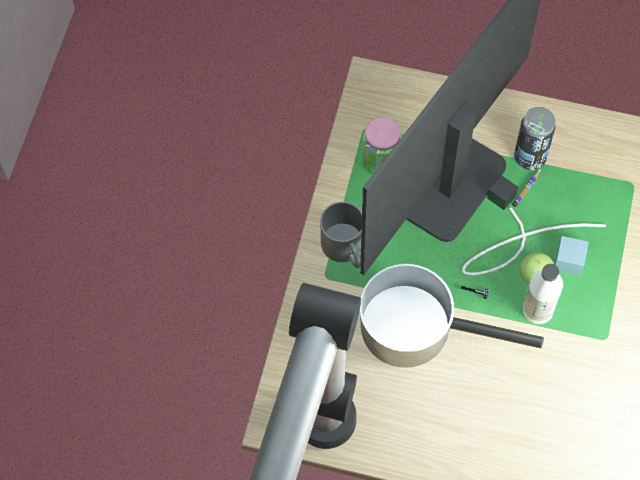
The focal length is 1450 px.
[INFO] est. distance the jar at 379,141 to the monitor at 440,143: 17 centimetres
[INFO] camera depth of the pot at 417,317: 271 centimetres
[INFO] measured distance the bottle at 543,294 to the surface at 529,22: 51 centimetres
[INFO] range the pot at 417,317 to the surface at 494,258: 19 centimetres
